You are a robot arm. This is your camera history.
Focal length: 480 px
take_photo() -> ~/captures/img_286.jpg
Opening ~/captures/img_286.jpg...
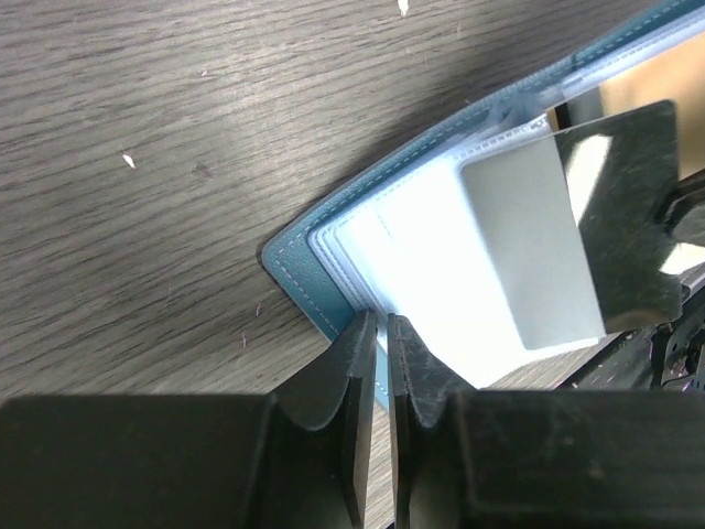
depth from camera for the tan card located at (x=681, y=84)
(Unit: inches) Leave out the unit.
5.0

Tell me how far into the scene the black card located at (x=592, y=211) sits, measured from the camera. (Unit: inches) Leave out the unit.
5.2

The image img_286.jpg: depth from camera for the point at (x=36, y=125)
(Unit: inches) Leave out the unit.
3.7

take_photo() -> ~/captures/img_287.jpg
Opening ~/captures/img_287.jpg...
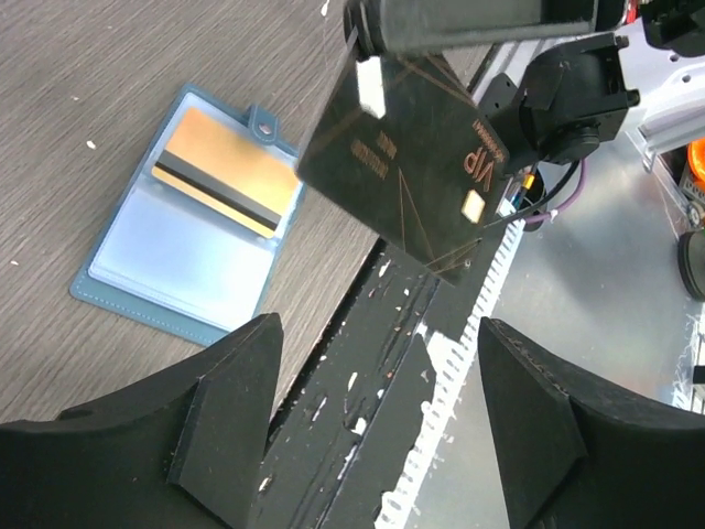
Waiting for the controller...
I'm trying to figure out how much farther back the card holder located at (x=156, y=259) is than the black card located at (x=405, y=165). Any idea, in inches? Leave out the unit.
6.4

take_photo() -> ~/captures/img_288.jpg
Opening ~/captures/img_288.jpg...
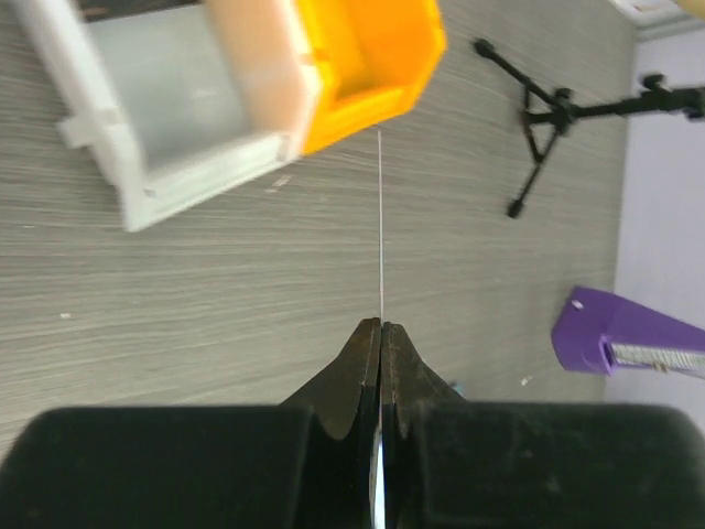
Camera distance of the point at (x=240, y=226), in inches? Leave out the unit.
13.4

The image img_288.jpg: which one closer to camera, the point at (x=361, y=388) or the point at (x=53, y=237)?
point at (x=361, y=388)

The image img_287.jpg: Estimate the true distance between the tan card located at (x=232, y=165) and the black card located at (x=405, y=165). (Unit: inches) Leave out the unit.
8.7

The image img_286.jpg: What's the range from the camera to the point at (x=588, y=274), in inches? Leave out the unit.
5.6

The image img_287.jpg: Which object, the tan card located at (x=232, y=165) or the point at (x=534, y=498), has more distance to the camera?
tan card located at (x=232, y=165)

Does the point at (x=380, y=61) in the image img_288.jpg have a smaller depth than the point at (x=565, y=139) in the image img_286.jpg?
No.

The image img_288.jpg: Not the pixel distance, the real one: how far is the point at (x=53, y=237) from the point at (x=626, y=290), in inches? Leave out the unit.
33.7

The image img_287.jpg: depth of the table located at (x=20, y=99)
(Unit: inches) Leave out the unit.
11.0

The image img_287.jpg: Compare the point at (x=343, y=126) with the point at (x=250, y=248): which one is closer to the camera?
point at (x=343, y=126)

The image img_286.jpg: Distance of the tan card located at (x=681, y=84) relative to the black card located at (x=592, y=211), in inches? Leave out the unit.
1.7

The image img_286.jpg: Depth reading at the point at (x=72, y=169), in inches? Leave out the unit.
3.9

